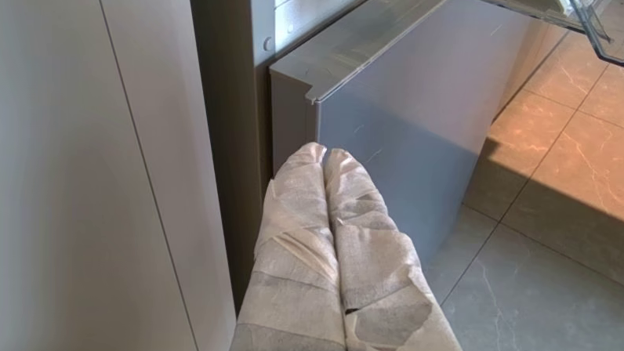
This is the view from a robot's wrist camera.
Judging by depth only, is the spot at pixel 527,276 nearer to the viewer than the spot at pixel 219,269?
No.

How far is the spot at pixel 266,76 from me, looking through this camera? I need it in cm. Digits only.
41.8

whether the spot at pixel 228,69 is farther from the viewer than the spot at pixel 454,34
No.

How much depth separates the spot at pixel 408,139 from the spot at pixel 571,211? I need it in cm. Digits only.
74.7

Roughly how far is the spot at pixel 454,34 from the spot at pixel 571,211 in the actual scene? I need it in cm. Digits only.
96.9

